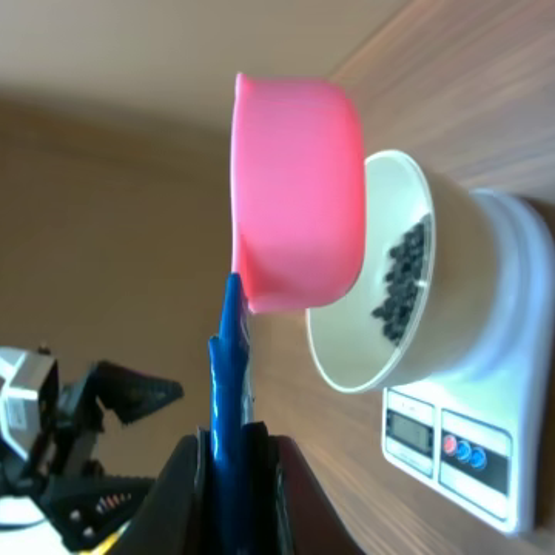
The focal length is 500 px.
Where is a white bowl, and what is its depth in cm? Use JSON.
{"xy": [361, 363], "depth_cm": 38.1}
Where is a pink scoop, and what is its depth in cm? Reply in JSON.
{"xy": [296, 174], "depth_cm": 12.5}
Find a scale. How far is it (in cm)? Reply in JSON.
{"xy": [460, 437], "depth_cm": 34.0}
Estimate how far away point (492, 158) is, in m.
0.38
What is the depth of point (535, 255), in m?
0.30
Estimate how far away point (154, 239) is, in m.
1.07
